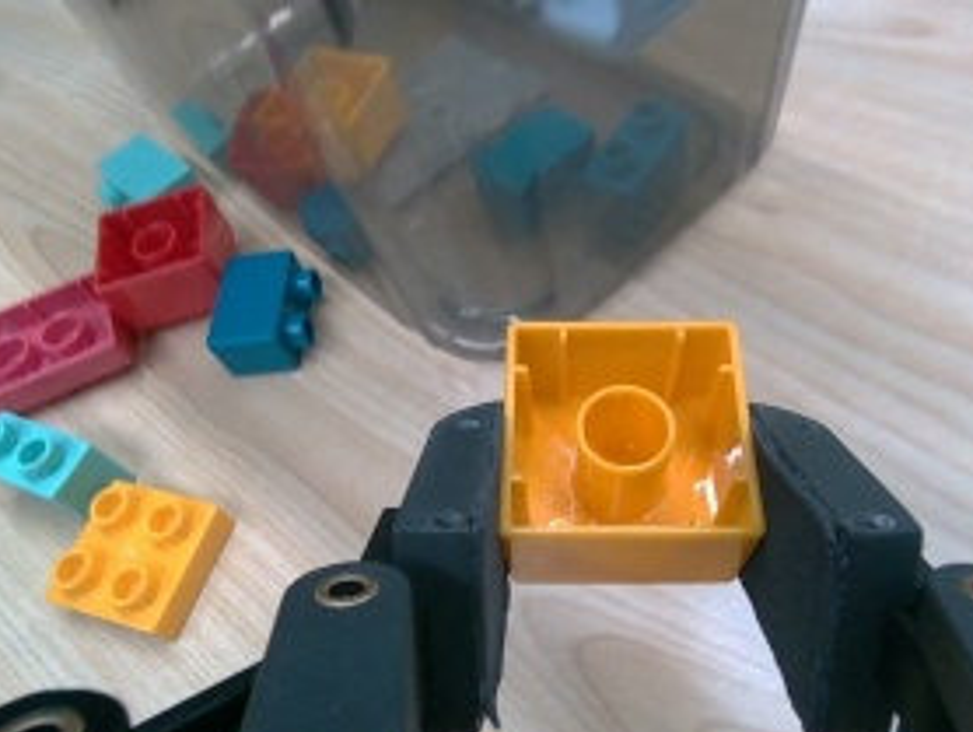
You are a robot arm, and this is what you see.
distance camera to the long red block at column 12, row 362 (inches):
8.6
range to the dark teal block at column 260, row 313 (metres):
0.201
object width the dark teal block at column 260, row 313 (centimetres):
2.6
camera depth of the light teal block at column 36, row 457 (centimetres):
18.2
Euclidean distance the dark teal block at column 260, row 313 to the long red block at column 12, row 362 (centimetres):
8.1
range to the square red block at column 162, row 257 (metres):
0.210
